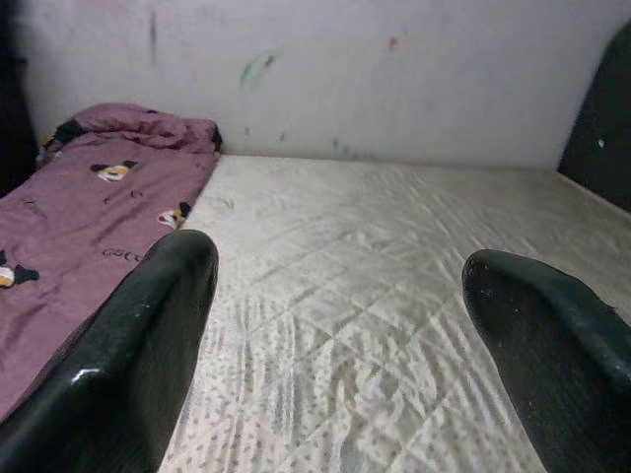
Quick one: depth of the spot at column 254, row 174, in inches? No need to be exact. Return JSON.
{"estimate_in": 48}
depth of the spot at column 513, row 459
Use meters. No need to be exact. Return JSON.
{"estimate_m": 0.50}
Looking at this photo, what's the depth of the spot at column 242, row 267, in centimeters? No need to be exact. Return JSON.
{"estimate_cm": 81}
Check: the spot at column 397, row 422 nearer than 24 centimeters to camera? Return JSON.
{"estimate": false}
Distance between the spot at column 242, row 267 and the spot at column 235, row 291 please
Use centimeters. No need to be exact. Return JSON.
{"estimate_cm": 8}
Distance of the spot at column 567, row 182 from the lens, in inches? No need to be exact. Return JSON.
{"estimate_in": 56}
